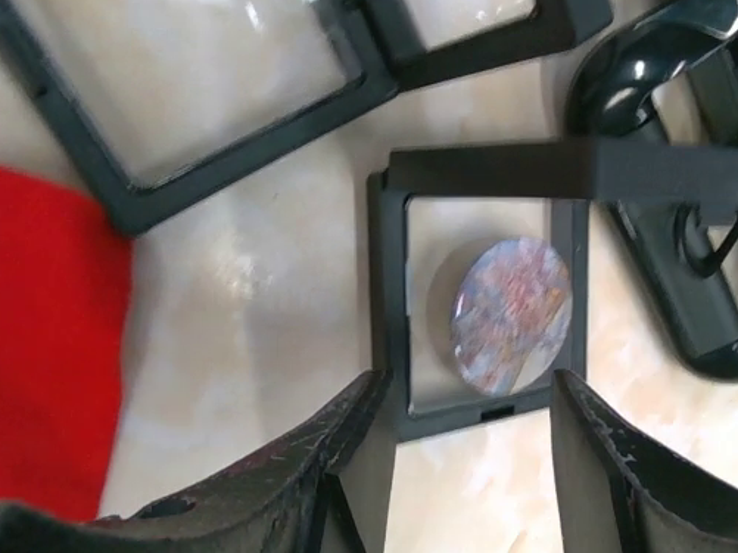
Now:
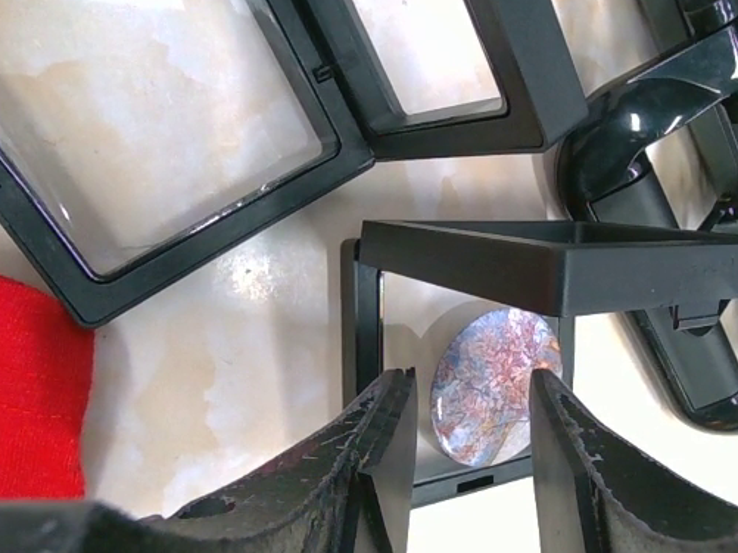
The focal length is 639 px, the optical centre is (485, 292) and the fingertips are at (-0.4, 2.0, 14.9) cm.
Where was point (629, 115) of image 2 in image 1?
[636, 59]
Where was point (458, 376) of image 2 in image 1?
[476, 305]
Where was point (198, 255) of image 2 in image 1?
[231, 172]
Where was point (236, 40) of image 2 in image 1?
out of view
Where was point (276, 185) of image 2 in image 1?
[305, 108]
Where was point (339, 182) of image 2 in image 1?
[364, 109]
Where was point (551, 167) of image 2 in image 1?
[561, 112]
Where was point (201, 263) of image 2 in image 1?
[233, 180]
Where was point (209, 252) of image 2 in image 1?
[243, 169]
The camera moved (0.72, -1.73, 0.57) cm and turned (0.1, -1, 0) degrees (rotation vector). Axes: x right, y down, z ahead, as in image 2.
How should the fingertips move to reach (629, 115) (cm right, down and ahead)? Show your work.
In image 1: (636, 59)
Lens distortion: small
Without the rotation = (636, 59) rotated by (-0.1, 1, 0) degrees = (648, 59)
Disparity in y = 59 - 115 = -56 px
Pixels from centre = 59 - 292 = -233 px
Depth = (focal length * move down - pixels from centre * move ahead) / disparity = (639 * (-1.73) - (-233) * 0.57) / (-56) = (-1105.47 - (-132.81)) / (-56) = -972.66 / (-56) = 17.4 cm
Right of the camera = (x - centre x) * depth / focal length = (629 - 485) * 17.4 / 639 = 3.9 cm
Down from the camera = (y - centre y) * depth / focal length = (115 - 292) * 17.4 / 639 = -4.8 cm
Offset = (right, down, depth) - fingertips = (3.9, -4.8, 17.4) - (-0.4, 2.0, 14.9) = (4.3, -6.8, 2.5) cm
Is that point where the fingertips would close? no
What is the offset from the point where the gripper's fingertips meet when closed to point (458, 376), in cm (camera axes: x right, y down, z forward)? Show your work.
In image 1: (476, 305)
Lens distortion: small
Without the rotation = (476, 305) rotated by (-0.1, 1, 0) degrees = (487, 306)
Disparity in y = 306 - 376 = -70 px
Pixels from centre = 306 - 292 = 14 px
Depth = (focal length * move down - pixels from centre * move ahead) / disparity = (639 * (-1.73) - 14 * 0.57) / (-70) = (-1105.47 - 7.98) / (-70) = -1113.45 / (-70) = 15.9 cm
Right of the camera = (x - centre x) * depth / focal length = (458 - 485) * 15.9 / 639 = -0.7 cm
Down from the camera = (y - centre y) * depth / focal length = (376 - 292) * 15.9 / 639 = 2.1 cm
Offset = (right, down, depth) - fingertips = (-0.7, 2.1, 15.9) - (-0.4, 2.0, 14.9) = (-0.3, 0.1, 1.0) cm
Is that point where the fingertips would close? maybe
